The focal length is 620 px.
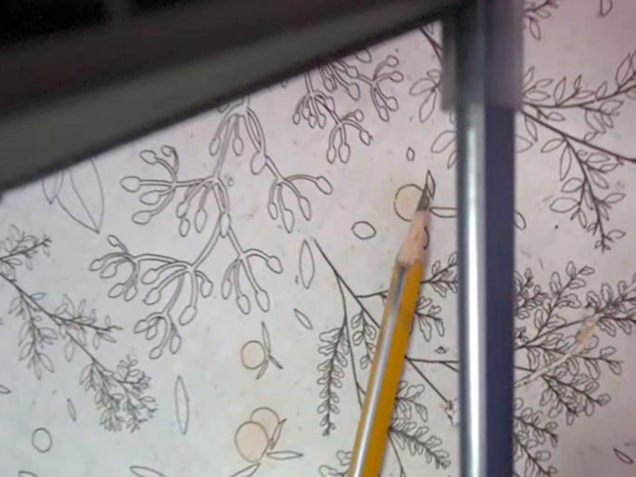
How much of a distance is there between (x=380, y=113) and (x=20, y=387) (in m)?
0.122

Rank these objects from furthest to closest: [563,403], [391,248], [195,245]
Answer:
[195,245]
[391,248]
[563,403]

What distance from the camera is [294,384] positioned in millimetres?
163

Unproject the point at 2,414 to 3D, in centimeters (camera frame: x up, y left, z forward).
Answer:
(-4.7, 8.3, 19.6)

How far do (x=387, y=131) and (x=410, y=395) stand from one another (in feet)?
0.209

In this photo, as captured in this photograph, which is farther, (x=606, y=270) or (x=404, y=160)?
(x=404, y=160)

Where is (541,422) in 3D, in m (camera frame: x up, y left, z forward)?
(-0.040, -0.052, 0.136)

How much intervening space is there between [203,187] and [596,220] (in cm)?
10.5

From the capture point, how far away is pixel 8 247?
0.676ft

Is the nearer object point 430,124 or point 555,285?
point 555,285

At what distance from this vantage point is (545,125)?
0.149 metres

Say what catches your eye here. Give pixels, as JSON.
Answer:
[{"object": "dark blue pencil", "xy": [482, 391]}]

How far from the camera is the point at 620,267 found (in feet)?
0.442

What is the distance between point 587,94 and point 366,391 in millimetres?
87

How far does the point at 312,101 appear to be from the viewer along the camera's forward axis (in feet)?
0.578

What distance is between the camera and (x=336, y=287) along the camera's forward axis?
0.536 feet

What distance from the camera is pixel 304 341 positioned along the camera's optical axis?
16.4 centimetres

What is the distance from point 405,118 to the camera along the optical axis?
165 mm
